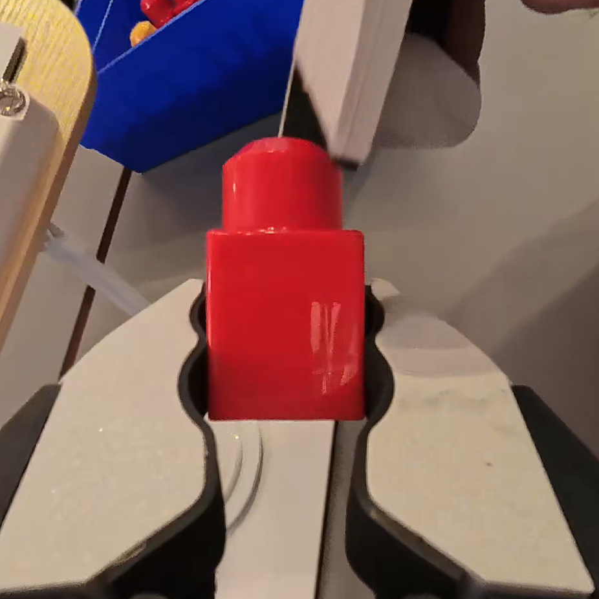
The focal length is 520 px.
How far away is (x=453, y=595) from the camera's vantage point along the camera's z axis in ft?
0.20

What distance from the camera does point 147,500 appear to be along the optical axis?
0.07 m

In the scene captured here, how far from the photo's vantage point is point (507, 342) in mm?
223

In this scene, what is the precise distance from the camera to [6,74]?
207 millimetres

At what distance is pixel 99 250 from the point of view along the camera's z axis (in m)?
0.51

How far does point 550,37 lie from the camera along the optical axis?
27.6 cm
